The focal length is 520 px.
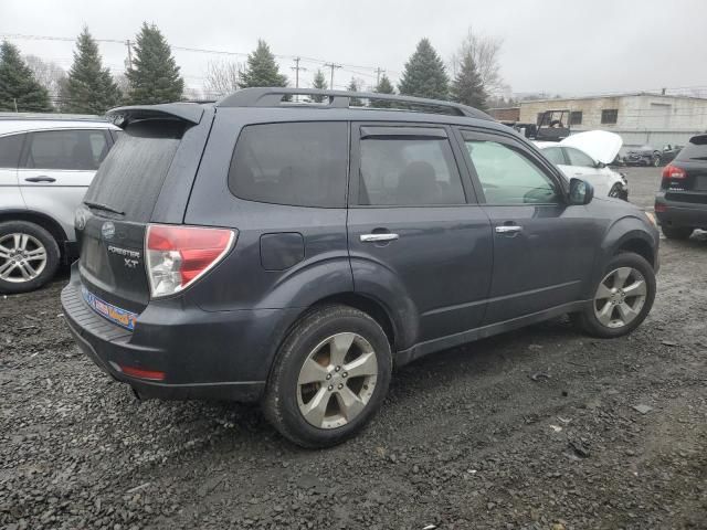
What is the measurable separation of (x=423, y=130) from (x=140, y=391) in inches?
86.5

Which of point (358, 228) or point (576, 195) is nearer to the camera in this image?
point (358, 228)

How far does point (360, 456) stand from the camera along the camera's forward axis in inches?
110

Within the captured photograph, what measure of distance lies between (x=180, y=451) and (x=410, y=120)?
232 cm

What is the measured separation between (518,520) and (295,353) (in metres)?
1.26

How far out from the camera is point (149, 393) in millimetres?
2514

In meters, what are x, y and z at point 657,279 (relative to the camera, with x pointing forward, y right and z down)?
(6.26, 3.65, 0.18)

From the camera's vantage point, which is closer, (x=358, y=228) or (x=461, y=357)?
(x=358, y=228)

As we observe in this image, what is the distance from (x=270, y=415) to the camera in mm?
2666

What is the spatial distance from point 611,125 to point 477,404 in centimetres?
5619

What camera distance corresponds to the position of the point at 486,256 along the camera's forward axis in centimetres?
335

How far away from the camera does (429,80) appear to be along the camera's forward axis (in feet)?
136

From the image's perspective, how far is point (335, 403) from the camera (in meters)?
2.86

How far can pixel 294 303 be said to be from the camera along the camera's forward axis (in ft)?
8.38

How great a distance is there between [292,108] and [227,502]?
2.00 m

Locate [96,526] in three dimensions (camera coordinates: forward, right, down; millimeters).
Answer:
(2248, -1106, 1125)

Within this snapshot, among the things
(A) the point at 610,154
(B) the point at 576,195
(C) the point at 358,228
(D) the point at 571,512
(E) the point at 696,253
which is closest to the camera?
(D) the point at 571,512

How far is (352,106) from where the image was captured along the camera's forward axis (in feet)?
10.4

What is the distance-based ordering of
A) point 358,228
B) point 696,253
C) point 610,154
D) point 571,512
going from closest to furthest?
1. point 571,512
2. point 358,228
3. point 696,253
4. point 610,154

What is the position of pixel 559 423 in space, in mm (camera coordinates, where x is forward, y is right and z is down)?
(3096, 1221, 940)

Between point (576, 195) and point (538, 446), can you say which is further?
point (576, 195)

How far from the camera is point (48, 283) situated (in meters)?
5.78

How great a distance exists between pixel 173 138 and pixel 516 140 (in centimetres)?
240
